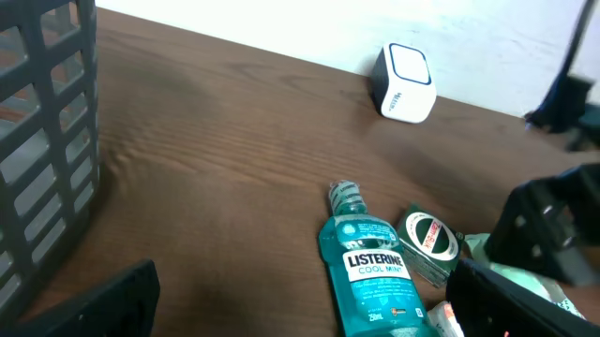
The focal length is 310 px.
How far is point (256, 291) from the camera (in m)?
0.23
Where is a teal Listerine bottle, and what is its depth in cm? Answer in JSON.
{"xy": [380, 305], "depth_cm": 21.8}
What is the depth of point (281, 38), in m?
0.56
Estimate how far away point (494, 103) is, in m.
0.67
